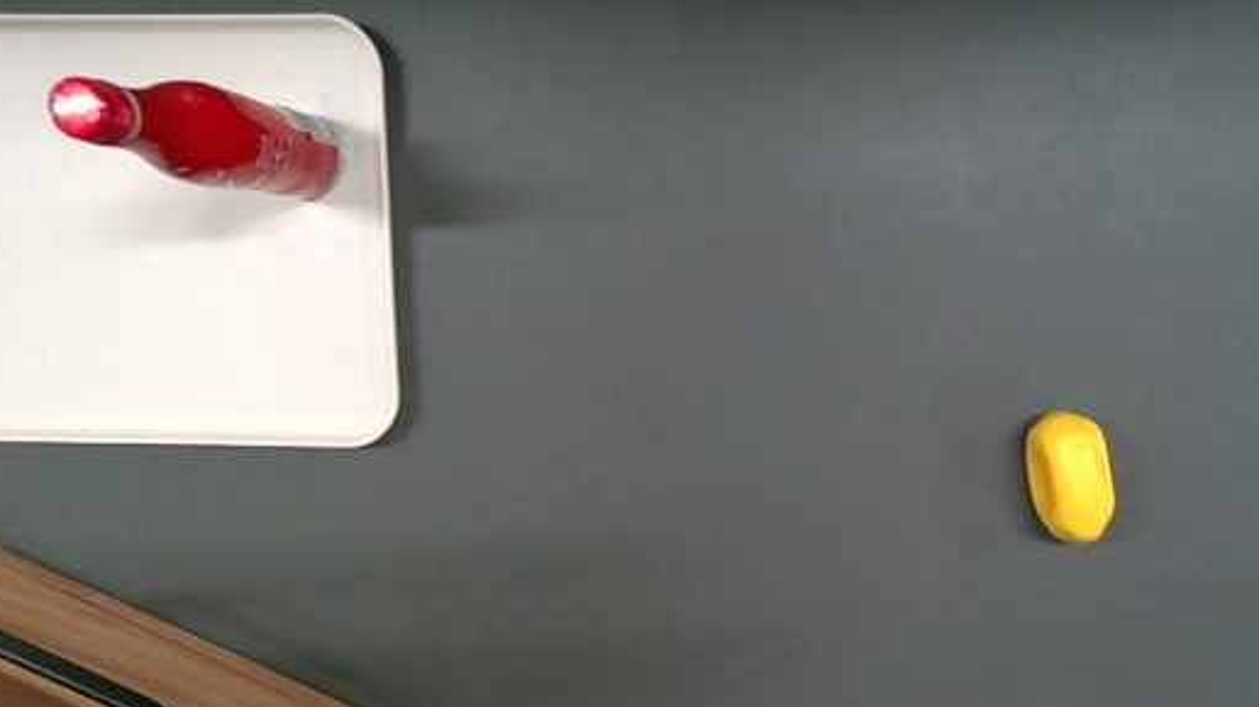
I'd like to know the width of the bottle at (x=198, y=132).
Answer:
approximately 4.9 cm
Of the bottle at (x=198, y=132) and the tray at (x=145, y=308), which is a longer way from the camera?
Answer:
the tray
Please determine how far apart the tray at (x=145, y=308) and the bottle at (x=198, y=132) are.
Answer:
approximately 20.5 cm
